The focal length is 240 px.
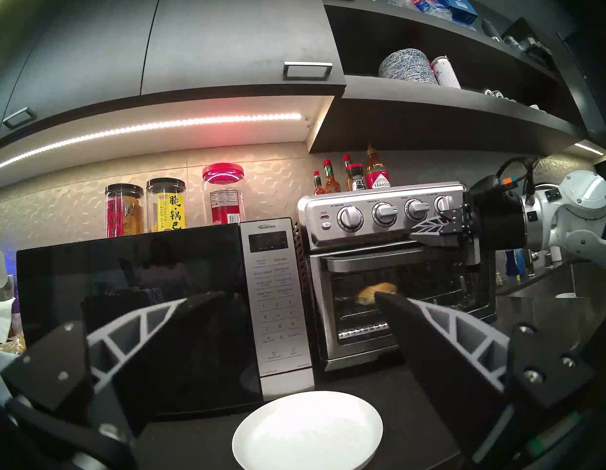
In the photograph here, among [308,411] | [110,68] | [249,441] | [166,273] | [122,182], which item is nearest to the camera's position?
[249,441]

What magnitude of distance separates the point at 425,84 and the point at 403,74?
4.60 inches

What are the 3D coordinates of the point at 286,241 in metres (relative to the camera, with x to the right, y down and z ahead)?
(-0.027, 0.011, 0.394)

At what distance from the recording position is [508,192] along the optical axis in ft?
0.90

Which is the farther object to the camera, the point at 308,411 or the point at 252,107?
the point at 252,107

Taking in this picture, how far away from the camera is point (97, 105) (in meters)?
0.41

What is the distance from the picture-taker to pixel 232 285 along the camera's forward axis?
368mm

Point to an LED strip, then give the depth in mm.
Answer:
(150, 127), 598 mm

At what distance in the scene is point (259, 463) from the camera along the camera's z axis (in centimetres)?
22.6

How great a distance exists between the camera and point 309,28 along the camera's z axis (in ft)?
1.74

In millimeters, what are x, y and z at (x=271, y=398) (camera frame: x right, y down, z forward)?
(-49, 258, 351)

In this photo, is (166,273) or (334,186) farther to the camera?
(334,186)

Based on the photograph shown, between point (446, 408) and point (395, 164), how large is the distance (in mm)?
957

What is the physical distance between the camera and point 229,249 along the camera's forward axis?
1.231 feet

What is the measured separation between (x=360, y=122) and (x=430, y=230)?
46.6cm

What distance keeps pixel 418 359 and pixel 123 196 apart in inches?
26.92

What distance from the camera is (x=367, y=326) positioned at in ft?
1.44

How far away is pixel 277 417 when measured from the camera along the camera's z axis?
1.027 feet
